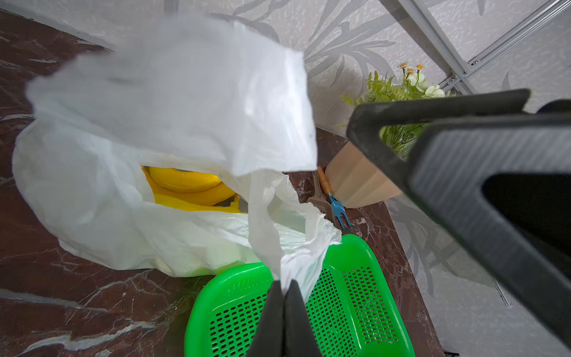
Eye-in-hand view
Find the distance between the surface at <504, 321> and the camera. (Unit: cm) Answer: The distance between the lens and the surface at <504, 321> is 53.4 cm.
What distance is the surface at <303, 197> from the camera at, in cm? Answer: The surface at <303, 197> appears at a camera distance of 52.9 cm.
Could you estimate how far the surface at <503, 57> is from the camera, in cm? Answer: In camera coordinates, the surface at <503, 57> has a depth of 59.7 cm.
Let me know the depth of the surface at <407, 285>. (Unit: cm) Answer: The z-distance from the camera to the surface at <407, 285> is 61.5 cm.
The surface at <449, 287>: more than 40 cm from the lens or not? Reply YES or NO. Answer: YES.
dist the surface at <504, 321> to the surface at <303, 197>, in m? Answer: The vector from the surface at <504, 321> to the surface at <303, 197> has a length of 0.625 m.
